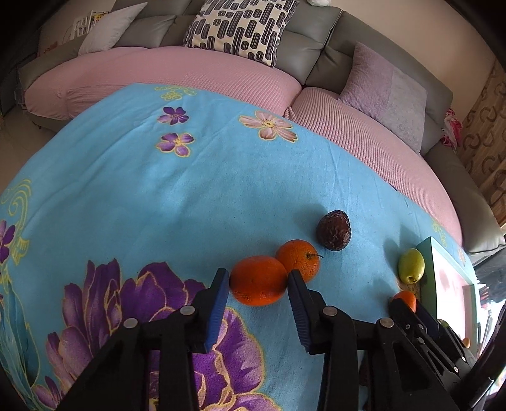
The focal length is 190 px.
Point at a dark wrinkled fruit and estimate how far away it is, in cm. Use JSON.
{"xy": [334, 230], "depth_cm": 16.4}
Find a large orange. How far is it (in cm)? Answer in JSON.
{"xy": [258, 280], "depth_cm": 11.3}
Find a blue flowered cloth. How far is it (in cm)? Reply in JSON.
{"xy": [158, 196], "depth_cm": 14.9}
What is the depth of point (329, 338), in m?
0.06
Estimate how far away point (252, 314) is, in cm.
12.6
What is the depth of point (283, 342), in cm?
12.0
